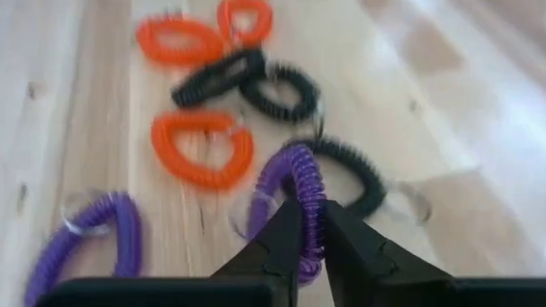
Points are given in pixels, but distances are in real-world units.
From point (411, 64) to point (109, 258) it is 8.5 in.
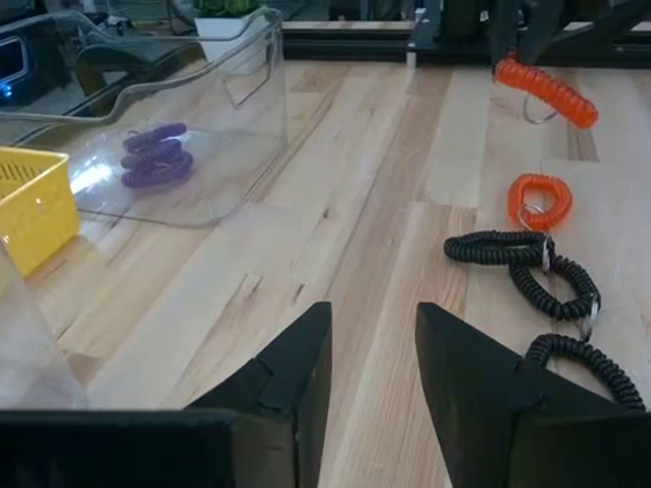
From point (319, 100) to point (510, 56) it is 11.2 in.
